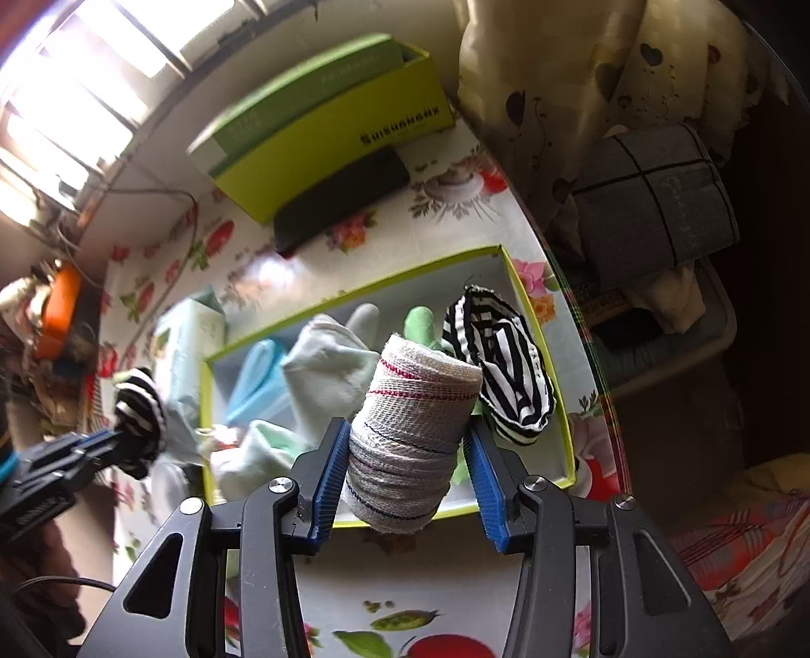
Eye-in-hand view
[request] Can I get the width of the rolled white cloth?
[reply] The real width of the rolled white cloth is roughly 4.1 cm.
